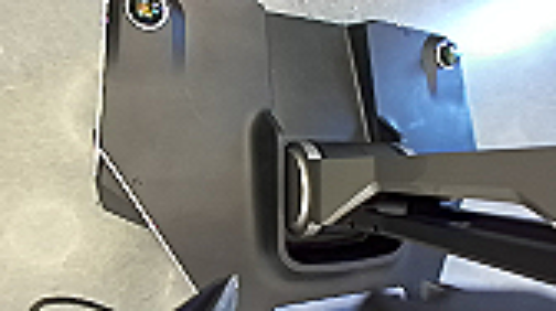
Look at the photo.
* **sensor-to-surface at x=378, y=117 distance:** 520 millimetres
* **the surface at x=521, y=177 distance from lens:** 193 millimetres
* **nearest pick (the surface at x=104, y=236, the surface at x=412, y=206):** The surface at x=412, y=206
